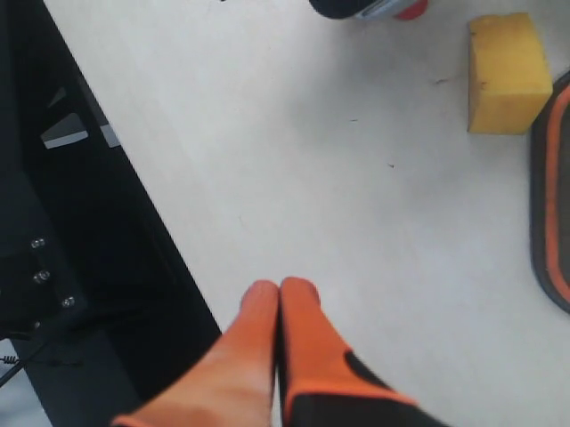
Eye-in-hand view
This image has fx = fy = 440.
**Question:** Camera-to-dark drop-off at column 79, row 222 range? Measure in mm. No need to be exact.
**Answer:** approx. 435 mm

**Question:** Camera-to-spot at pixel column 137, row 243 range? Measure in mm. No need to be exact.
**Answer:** approx. 456 mm

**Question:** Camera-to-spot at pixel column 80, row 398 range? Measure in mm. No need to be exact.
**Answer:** approx. 422 mm

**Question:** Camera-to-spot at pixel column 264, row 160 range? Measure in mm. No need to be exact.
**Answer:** approx. 304 mm

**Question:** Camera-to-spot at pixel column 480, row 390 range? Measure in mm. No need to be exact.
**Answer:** approx. 282 mm

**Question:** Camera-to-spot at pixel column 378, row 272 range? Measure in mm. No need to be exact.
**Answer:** approx. 293 mm

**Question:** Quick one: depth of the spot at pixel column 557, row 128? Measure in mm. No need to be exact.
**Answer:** approx. 258 mm

